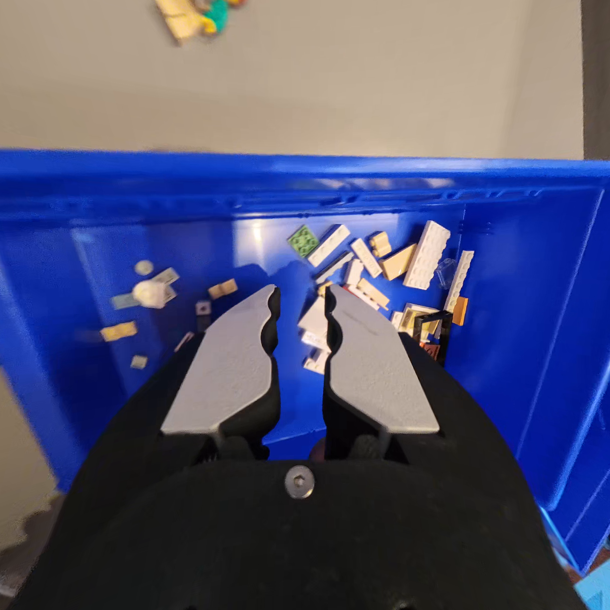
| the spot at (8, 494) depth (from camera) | 7.0 inches |
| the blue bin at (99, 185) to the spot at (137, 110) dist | 4.1 inches |
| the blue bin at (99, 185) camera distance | 2.6 inches |
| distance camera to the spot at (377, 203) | 5.2 inches |
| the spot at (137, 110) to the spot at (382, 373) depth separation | 2.2 inches |
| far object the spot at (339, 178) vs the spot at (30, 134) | the spot at (30, 134) |
